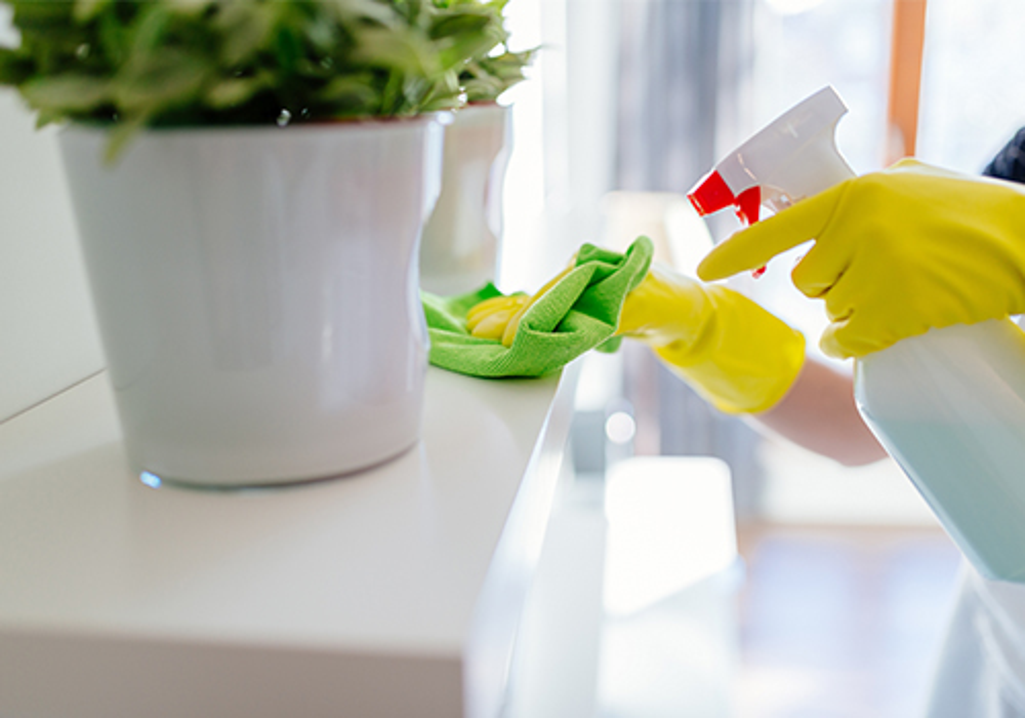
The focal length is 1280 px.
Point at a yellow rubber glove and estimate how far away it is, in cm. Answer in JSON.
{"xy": [714, 339], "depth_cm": 91.5}
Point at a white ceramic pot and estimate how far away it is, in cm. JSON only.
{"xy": [259, 294], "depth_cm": 46.4}
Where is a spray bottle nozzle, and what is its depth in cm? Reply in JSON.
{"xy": [780, 163], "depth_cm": 64.2}
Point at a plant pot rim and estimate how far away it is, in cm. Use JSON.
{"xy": [275, 128], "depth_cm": 44.2}
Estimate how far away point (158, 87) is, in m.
0.407
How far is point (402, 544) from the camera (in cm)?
45.5
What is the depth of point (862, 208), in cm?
68.0
